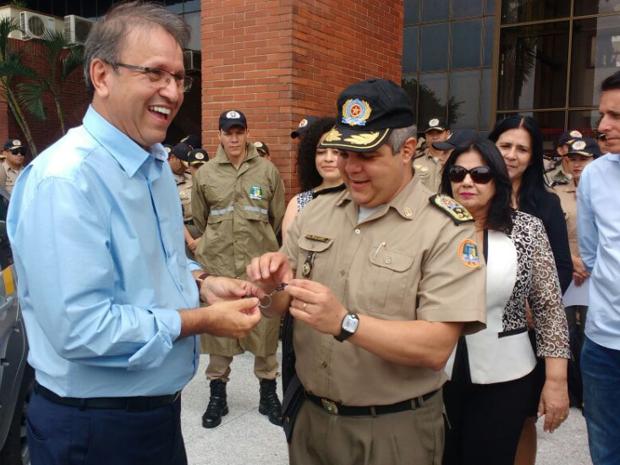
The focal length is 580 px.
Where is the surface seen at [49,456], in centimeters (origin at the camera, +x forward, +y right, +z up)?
(177, -81, -70)

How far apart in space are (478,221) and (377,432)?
4.08 ft

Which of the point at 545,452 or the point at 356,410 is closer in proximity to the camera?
the point at 356,410

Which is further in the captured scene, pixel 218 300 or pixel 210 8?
pixel 210 8

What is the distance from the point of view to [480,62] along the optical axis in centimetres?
1518

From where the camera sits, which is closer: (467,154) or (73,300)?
(73,300)

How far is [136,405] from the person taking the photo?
1.82 m

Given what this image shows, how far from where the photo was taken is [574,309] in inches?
197

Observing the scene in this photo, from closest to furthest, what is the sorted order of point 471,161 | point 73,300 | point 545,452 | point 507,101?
point 73,300 < point 471,161 < point 545,452 < point 507,101

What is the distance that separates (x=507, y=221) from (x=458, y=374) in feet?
2.40

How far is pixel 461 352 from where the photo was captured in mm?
2595

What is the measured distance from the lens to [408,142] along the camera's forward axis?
6.38ft

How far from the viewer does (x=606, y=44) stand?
1334cm

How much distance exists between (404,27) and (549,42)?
12.5 ft

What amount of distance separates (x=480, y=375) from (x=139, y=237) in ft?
5.35

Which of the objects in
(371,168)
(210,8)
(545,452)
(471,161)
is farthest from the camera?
(210,8)

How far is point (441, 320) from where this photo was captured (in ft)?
5.81

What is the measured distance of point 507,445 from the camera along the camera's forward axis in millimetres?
2585

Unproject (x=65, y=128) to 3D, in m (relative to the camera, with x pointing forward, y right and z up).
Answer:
(15.45, -6.61, 2.80)

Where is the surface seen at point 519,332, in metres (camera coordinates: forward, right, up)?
(2.66, 0.95, -0.46)

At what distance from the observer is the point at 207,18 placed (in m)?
6.59

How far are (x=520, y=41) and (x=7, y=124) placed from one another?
43.5 feet

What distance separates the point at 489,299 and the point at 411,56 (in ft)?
48.3
